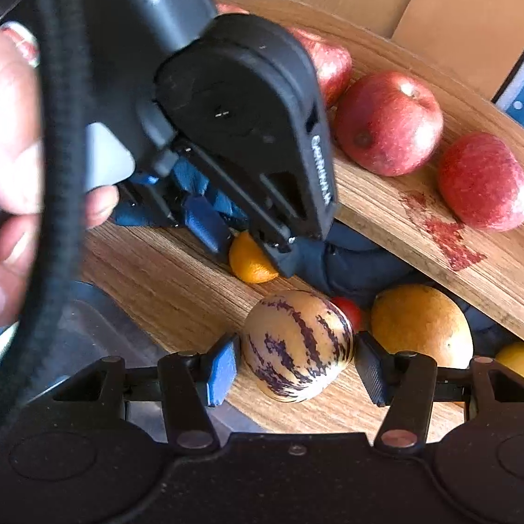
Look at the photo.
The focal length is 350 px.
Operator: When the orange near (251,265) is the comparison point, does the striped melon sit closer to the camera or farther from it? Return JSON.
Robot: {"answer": "closer"}
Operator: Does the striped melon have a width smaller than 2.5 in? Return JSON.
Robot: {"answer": true}
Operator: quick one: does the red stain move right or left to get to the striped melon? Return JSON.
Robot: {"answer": "left"}
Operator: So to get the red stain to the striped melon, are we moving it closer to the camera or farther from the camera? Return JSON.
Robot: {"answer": "closer"}
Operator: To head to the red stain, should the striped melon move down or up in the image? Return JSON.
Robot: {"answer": "up"}
